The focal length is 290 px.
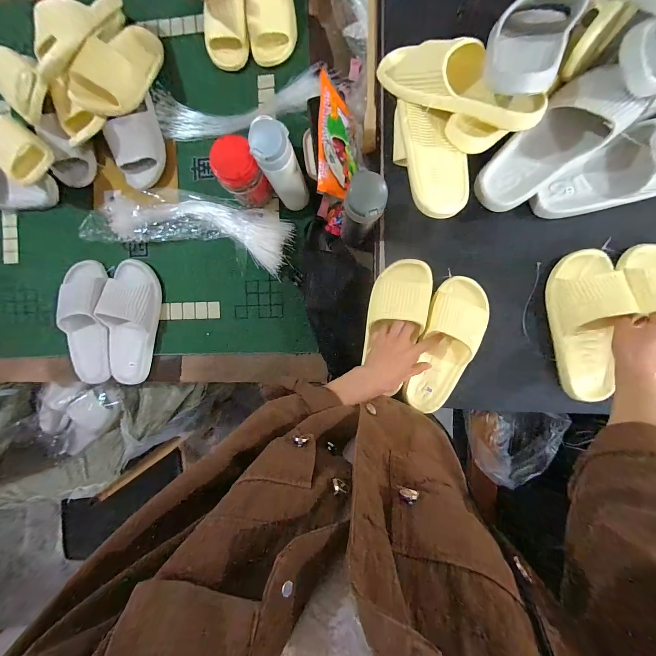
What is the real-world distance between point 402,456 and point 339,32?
2.927 ft

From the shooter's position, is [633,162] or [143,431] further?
[143,431]

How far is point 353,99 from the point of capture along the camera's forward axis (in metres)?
0.616

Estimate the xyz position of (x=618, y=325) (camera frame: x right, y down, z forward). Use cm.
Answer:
(46.9, -0.5, 47.0)

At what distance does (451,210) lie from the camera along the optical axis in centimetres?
44.1

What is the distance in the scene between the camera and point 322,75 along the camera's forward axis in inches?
17.80

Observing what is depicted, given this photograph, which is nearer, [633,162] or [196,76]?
[633,162]

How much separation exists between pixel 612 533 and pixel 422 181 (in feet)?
1.531

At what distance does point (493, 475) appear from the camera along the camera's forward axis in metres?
0.669

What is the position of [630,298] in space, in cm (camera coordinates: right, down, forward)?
(47.6, -4.6, 45.7)

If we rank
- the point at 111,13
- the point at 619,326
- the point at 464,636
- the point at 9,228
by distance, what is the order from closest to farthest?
the point at 464,636 → the point at 619,326 → the point at 111,13 → the point at 9,228

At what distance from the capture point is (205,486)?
25.7 centimetres

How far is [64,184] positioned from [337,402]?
2.926 ft

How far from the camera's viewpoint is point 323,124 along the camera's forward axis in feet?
1.563

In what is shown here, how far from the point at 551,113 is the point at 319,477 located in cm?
63.0

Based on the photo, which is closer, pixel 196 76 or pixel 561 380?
pixel 561 380

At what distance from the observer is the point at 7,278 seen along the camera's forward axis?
758 millimetres

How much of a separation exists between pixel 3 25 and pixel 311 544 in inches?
54.41

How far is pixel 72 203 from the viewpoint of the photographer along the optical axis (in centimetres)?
74.0

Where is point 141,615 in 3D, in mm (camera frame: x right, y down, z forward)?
(-92, 142, 144)

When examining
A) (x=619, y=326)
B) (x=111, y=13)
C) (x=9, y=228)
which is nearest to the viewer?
(x=619, y=326)

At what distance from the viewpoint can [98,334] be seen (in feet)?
2.287

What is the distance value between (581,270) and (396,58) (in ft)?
1.521
